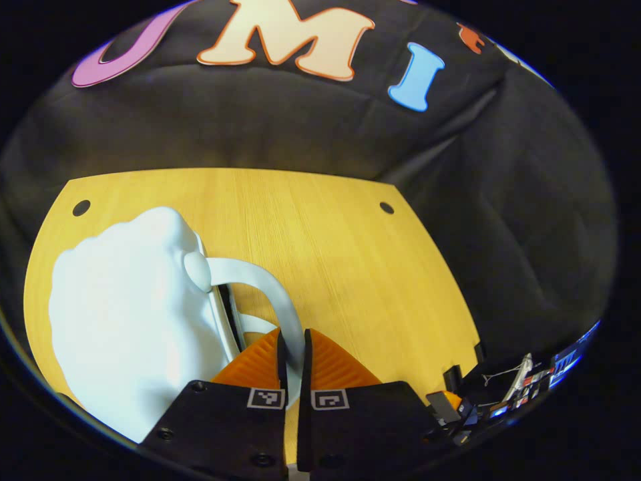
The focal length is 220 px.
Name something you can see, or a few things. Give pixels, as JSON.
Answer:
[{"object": "lid handle", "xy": [268, 284]}]

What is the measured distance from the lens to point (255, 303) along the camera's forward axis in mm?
290

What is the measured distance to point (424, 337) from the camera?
384 mm

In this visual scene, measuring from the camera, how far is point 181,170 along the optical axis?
1.358 feet

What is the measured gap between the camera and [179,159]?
37.9cm

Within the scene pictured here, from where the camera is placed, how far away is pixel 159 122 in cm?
26.1

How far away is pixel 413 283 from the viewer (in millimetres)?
470

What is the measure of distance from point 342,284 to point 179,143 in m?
0.465

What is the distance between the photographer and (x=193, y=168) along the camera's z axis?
1.412 feet

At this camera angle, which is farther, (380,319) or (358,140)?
(358,140)

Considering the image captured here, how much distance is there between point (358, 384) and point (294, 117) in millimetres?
494

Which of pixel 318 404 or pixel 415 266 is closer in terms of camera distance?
pixel 318 404

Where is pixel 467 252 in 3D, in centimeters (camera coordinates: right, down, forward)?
(55.3, 4.4, 66.2)

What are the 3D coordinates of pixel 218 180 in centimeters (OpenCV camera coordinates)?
(-23.3, -15.9, 43.5)

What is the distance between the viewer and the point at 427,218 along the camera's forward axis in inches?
30.18

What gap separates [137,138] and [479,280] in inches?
43.79

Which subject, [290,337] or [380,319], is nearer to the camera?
[290,337]

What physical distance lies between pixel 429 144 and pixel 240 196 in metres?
0.598
